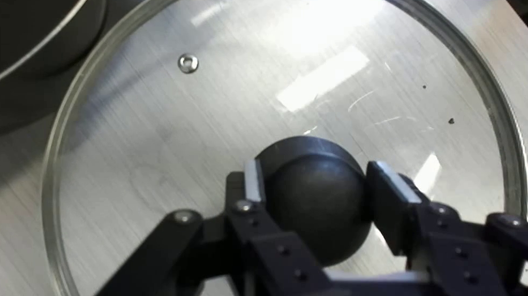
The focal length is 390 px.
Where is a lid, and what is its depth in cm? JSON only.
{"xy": [282, 47], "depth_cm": 27.5}
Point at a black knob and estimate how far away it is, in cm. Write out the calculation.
Pixel: (313, 176)
Endpoints: (304, 136), (330, 265)
Apparent size = √((330 − 304)² + (265 − 136)²) = 132 px
Real size ≈ 5.3 cm
Distance from the camera = focal length × real size / apparent size = 390 × 5.3 / 132 = 15.7 cm
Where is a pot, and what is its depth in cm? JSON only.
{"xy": [11, 12], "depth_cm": 26.5}
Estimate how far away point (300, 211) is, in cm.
14.9
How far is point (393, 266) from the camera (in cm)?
26.6
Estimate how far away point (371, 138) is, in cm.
27.4
